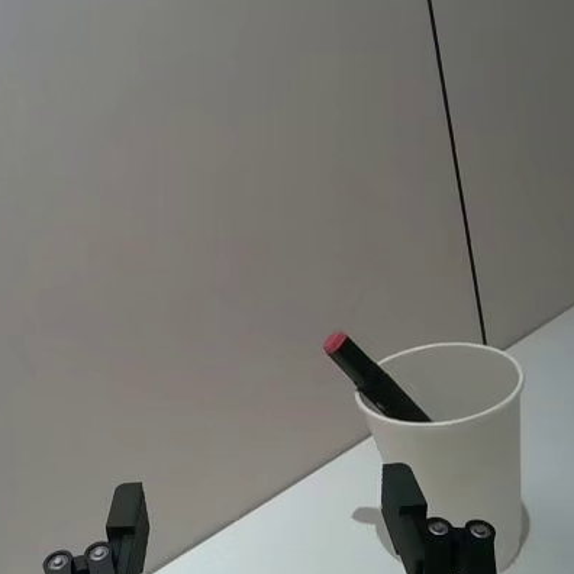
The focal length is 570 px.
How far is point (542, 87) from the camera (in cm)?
51.6
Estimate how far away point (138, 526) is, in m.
0.166
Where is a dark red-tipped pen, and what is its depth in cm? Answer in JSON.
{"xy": [376, 384], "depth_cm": 31.7}
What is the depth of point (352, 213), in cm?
44.0
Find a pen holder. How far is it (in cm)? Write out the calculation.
Pixel: (463, 455)
Edges: (381, 456), (519, 456)
Apparent size = 519 − 381 = 138 px
Actual size ≈ 6.9 cm
Distance = focal length × actual size / apparent size = 570 × 6.9 / 138 = 28.5 cm
